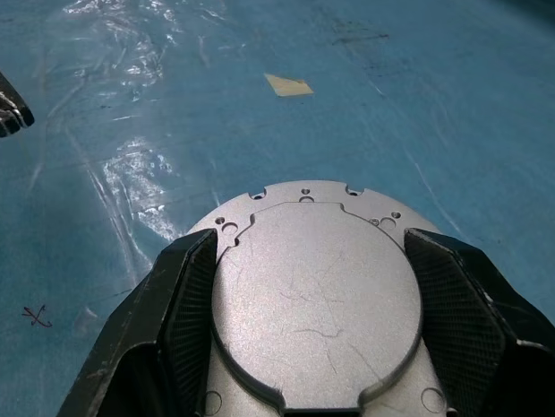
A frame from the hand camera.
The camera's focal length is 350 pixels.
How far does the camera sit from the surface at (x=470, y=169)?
7.8 in from the camera.
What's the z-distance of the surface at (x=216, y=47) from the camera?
10.5 in, roughly.
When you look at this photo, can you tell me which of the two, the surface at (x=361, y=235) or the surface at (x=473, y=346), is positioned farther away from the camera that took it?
the surface at (x=361, y=235)
